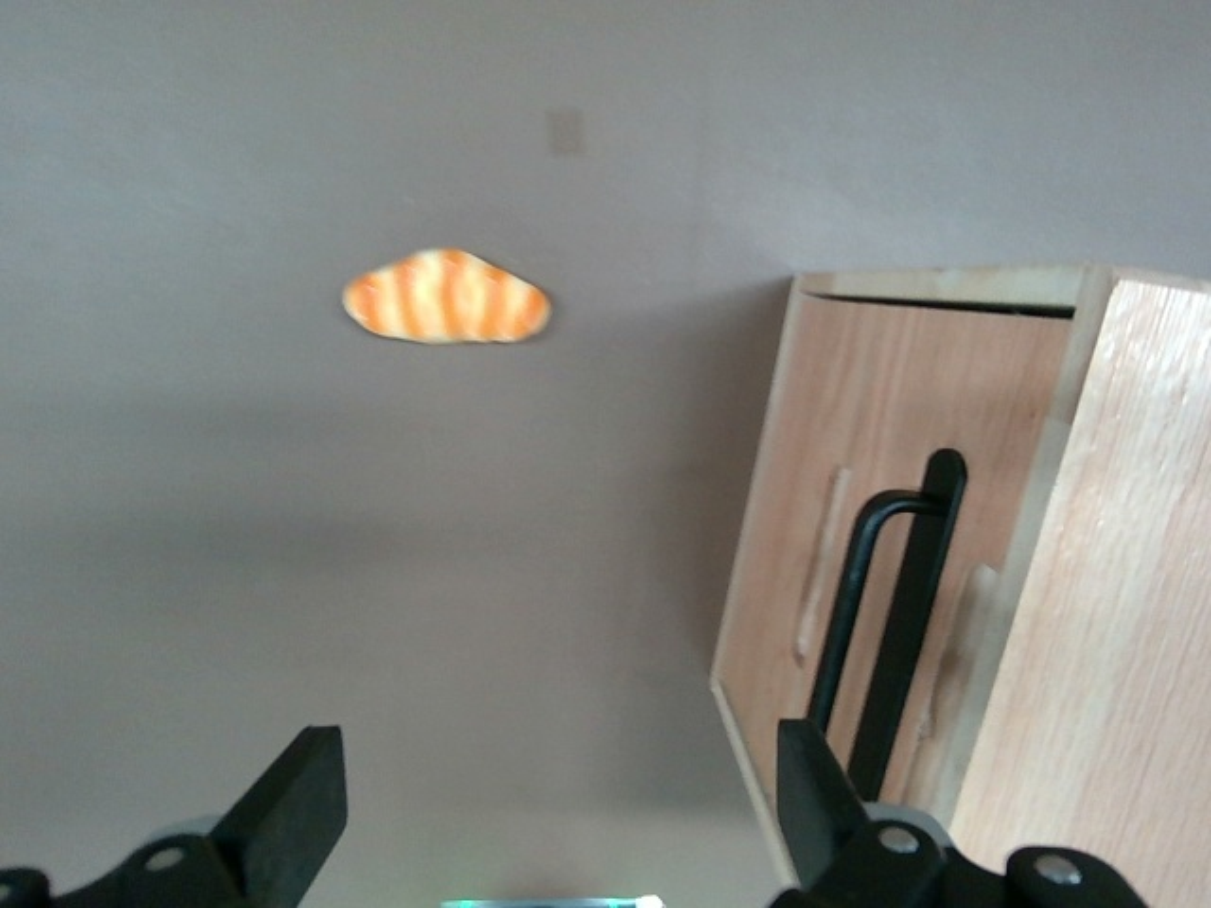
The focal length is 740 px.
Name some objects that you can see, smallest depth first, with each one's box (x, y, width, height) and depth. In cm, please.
- wooden cabinet: [713, 267, 498, 637]; 25.4 cm
- orange striped bread: [342, 250, 207, 94]; 49.1 cm

